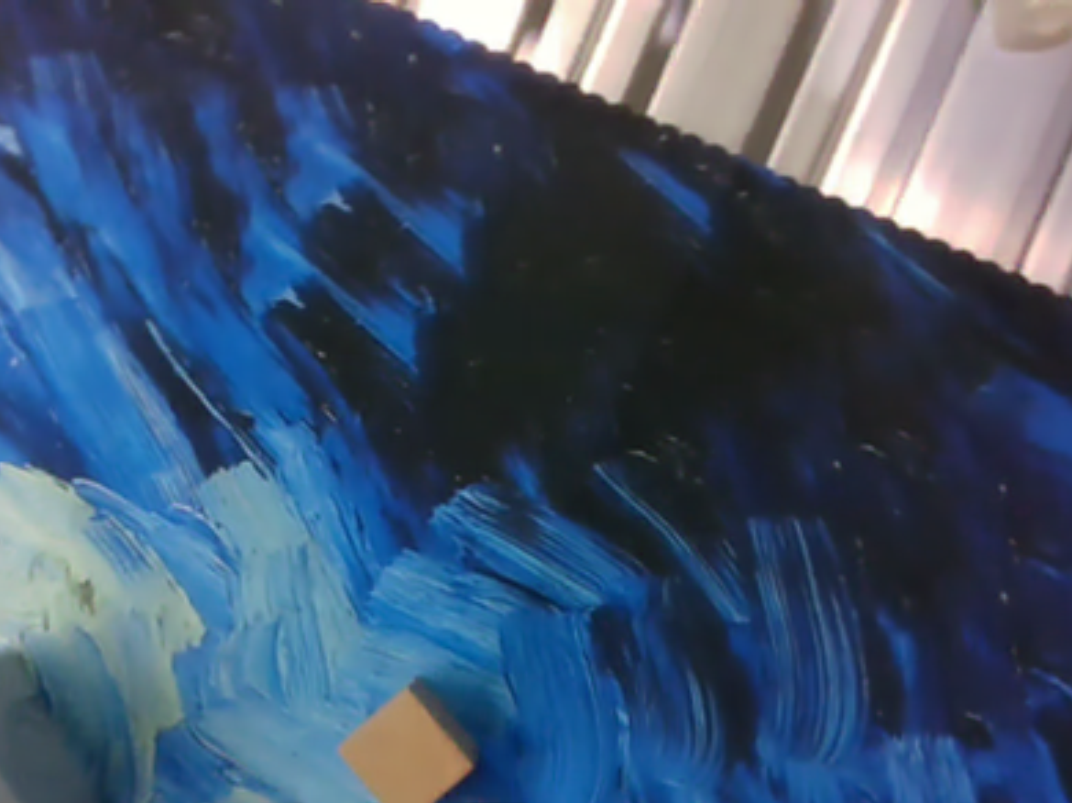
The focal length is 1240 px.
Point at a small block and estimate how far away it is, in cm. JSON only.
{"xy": [410, 746], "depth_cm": 36.4}
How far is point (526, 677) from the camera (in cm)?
38.6
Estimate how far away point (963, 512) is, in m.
0.369
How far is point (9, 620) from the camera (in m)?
0.413
